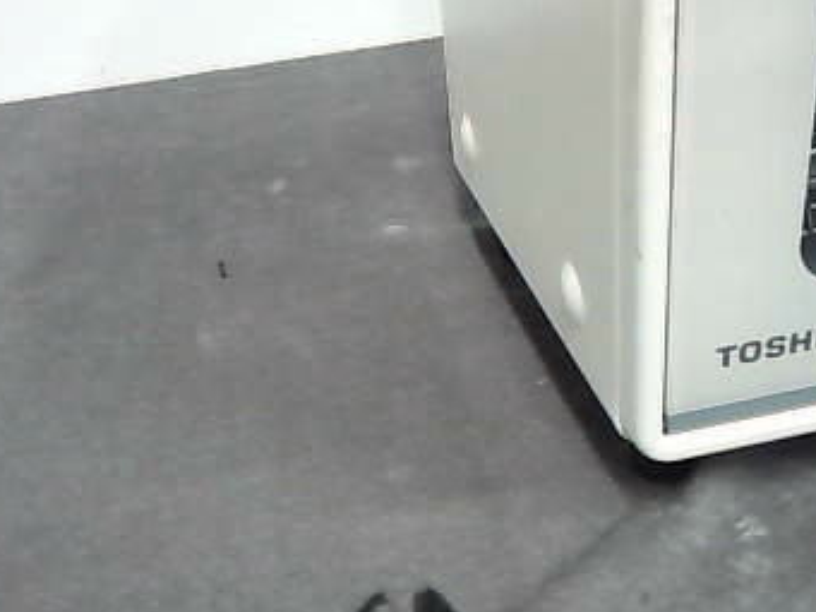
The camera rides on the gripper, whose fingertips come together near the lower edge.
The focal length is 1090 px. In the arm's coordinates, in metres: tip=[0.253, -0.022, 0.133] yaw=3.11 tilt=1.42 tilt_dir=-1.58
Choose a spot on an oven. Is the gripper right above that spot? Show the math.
Oven: at (750, 147)
Spot straight below the gripper: below the picture
Error right in the picture ≈ 0.077 m
Error up in the picture ≈ 0.130 m
Picture right, in the arm's axes = (cos(yaw), sin(yaw)) = (cos(3.11), sin(3.11)) = (-1.000, 0.032)
Picture up, in the arm's axes = (-sin(yaw), cos(yaw)) = (-0.032, -1.000)
Move = error right × picture right + error up × picture up = 0.077 × (-1.000, 0.032) + 0.130 × (-0.032, -1.000) = (-0.081, -0.128) m
Target = tip + move = (0.253, -0.022) + (-0.081, -0.128) = (0.172, -0.150) m
Distance to move = √((-0.081)² + (-0.128)²) = 0.151 m
Lined up (within 0.02 m)? 0.151 ≥ 0.02, so no
